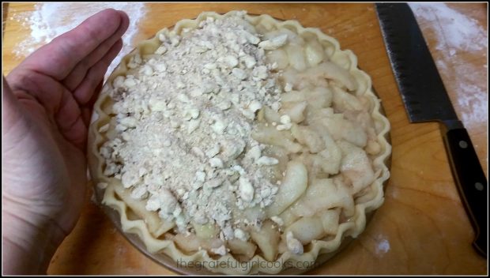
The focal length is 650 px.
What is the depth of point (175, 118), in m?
0.496
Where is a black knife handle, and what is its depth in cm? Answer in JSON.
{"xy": [469, 182], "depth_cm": 54.1}
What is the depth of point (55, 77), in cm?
51.7
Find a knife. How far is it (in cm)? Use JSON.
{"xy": [435, 107], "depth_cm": 58.2}
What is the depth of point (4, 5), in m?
0.637
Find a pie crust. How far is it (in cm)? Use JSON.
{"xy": [201, 255], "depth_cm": 47.0}
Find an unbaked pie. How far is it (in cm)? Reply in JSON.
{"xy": [240, 144], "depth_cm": 48.5}
